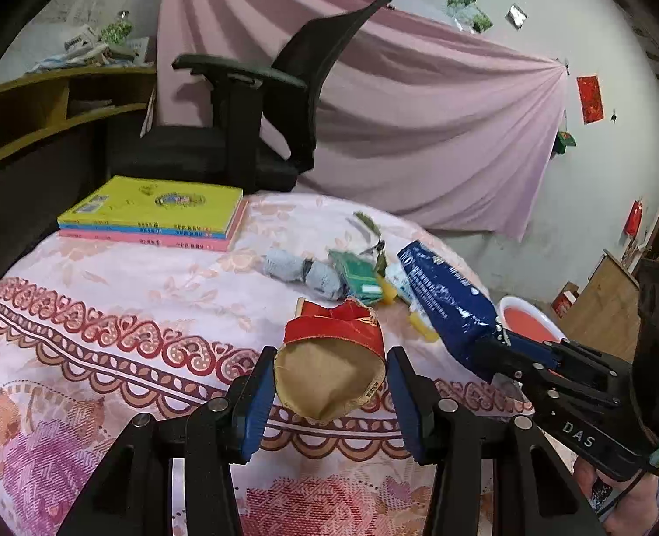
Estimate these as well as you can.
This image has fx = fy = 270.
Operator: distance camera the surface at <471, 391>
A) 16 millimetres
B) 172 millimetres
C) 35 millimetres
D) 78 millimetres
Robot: B
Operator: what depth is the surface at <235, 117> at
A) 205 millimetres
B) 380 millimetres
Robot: B
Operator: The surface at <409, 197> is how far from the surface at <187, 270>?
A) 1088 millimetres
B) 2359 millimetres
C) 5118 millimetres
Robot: A
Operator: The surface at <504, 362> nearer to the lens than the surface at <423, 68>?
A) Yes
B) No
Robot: A
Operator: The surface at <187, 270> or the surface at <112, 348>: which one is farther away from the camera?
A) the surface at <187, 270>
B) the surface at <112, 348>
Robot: A
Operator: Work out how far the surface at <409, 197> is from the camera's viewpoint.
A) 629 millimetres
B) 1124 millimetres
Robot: B
